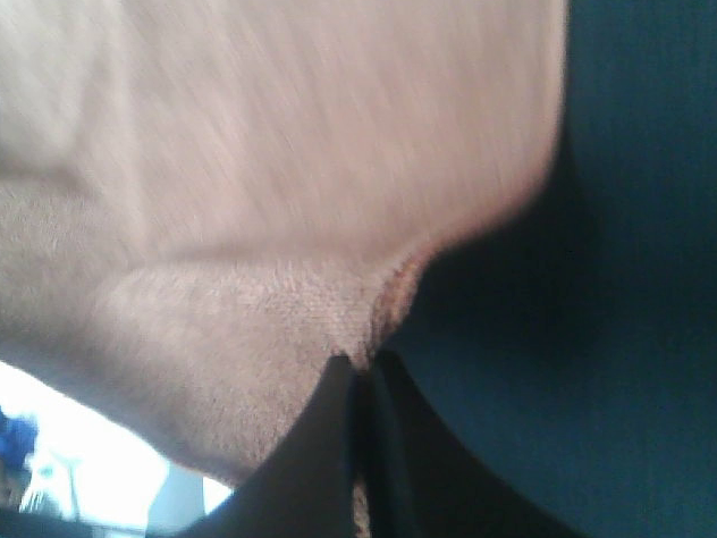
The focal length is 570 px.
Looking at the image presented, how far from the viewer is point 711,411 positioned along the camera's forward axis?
145 mm

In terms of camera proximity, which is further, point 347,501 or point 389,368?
point 389,368

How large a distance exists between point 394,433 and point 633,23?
0.108 m

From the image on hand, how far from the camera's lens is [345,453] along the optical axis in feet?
0.267

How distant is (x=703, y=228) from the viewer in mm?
131

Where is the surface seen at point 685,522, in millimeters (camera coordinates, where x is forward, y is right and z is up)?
(157, 88, -68)

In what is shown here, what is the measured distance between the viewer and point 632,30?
129 millimetres

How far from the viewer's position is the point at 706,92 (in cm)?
12.3

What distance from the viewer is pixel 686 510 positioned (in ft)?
0.511

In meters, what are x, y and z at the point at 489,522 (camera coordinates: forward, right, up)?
(0.063, 0.014, -0.028)

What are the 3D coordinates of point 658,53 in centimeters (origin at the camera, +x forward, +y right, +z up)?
(12.7, 6.7, 4.8)

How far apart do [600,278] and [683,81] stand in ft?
0.166

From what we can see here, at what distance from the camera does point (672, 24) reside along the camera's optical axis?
0.407 ft

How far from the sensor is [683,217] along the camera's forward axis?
0.133 meters

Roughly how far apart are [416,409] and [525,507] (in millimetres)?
28

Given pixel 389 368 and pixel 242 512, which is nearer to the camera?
pixel 242 512

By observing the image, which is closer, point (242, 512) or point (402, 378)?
point (242, 512)

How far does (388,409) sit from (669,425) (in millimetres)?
98

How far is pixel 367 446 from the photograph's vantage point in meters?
0.108

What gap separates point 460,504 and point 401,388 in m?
0.033
